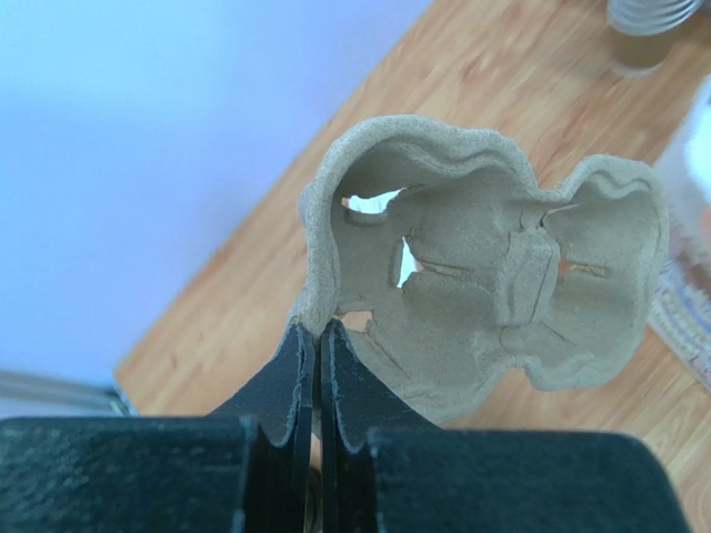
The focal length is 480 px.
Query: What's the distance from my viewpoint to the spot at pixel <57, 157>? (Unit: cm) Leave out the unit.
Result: 52.0
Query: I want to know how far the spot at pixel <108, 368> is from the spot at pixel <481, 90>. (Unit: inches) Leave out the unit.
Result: 28.9
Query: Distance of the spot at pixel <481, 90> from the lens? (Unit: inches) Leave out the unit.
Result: 28.9
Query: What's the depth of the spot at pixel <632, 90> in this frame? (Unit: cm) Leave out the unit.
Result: 66.0
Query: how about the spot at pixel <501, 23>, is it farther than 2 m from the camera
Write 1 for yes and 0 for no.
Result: 0
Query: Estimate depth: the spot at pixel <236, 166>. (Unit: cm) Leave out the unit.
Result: 71.8
